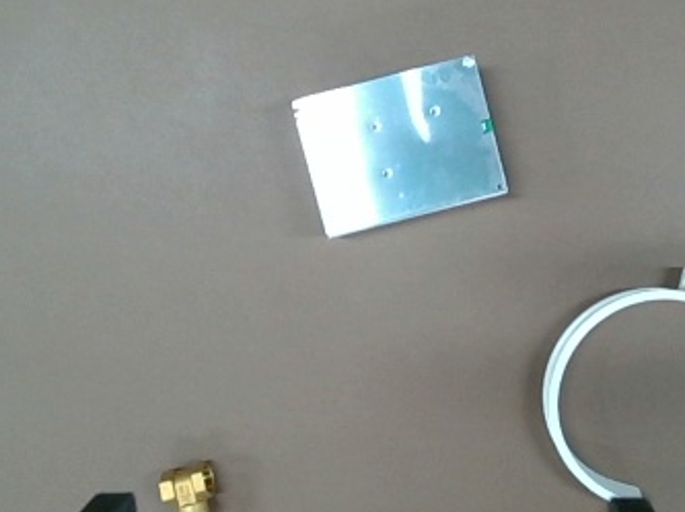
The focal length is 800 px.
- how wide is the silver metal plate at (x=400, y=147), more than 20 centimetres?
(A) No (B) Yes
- A
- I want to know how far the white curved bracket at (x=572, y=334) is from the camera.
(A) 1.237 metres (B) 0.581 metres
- B
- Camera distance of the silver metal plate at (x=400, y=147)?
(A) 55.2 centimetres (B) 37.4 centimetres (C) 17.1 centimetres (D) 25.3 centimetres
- A
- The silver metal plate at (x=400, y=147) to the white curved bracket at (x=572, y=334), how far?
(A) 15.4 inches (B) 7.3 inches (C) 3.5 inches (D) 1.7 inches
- B
